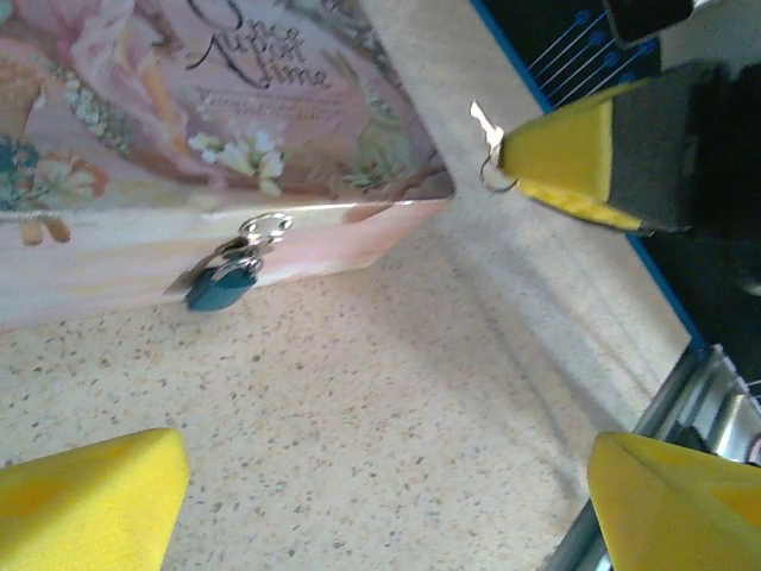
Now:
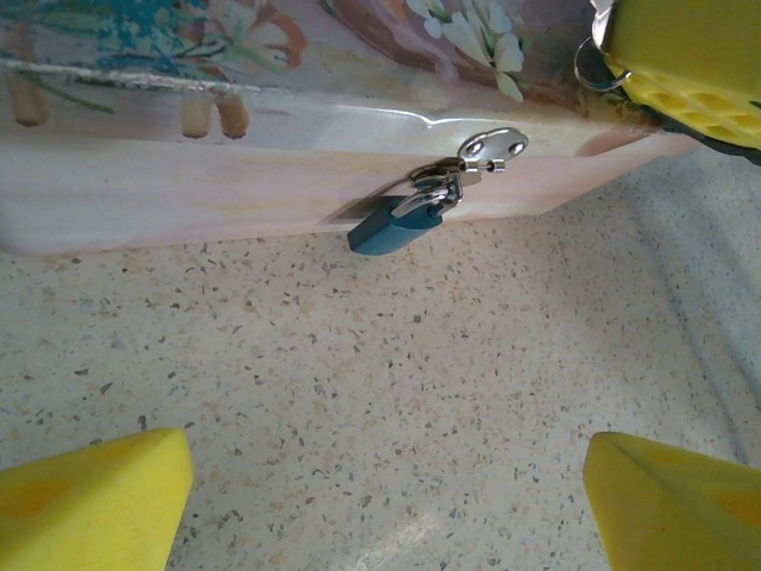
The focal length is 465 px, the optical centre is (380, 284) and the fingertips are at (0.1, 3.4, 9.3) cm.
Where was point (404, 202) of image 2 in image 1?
[219, 270]
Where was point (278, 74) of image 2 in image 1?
[88, 201]
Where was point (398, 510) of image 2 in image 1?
[247, 512]
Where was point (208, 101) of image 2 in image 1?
[38, 223]
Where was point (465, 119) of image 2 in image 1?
[233, 212]
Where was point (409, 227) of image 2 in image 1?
[229, 287]
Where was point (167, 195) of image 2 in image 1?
[20, 284]
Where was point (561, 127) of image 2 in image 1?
[315, 207]
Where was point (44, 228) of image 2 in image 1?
out of view
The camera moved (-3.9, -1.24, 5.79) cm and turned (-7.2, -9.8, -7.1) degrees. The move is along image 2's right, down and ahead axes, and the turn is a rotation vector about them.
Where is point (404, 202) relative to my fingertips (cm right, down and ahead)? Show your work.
Match in image 1: (219, 270)
Lens distortion: small
With the camera's turn undone = (219, 270) rotated by (7.2, 9.8, 7.1) degrees = (309, 198)
Shift in x = 309 - 404 = -95 px
Pixels from centre = 309 - 380 = -71 px
Depth = (focal length · move right - pixels from centre · move ahead) / shift = (465 · (-3.9) - (-71) · 5.79) / (-95) = (-1813.5 - (-411.09)) / (-95) = -1402.41 / (-95) = 14.8 cm
Right of the camera = (x - centre x) · depth / focal length = (404 - 380) · 14.8 / 465 = 0.8 cm
Down from the camera = (y - centre y) · depth / focal length = (202 - 284) · 14.8 / 465 = -2.6 cm
From the fingertips = (right, down, depth) - fingertips = (0.8, -2.6, 14.8) - (0.1, 3.4, 9.3) = (0.7, -6.0, 5.5) cm
Is that point where the fingertips would close? no
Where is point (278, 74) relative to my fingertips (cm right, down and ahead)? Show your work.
Match in image 1: (88, 201)
Lens distortion: small
With the camera's turn undone = (88, 201) rotated by (7.2, 9.8, 7.1) degrees = (196, 119)
Shift in x = 196 - 278 = -82 px
Pixels from centre = 196 - 380 = -184 px
Depth = (focal length · move right - pixels from centre · move ahead) / shift = (465 · (-3.9) - (-184) · 5.79) / (-82) = (-1813.5 - (-1065.36)) / (-82) = -748.14 / (-82) = 9.1 cm
Right of the camera = (x - centre x) · depth / focal length = (278 - 380) · 9.1 / 465 = -2.0 cm
Down from the camera = (y - centre y) · depth / focal length = (74 - 284) · 9.1 / 465 = -4.1 cm
From the fingertips = (right, down, depth) - fingertips = (-2.0, -4.1, 9.1) - (0.1, 3.4, 9.3) = (-2.1, -7.5, -0.2) cm
Is that point where the fingertips would close? no
